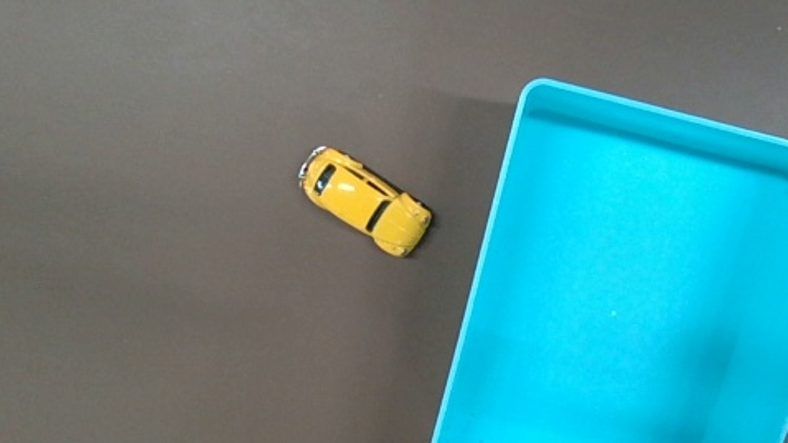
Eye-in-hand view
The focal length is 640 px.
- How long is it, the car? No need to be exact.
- 11 centimeters
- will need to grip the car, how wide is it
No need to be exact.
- 5 centimeters
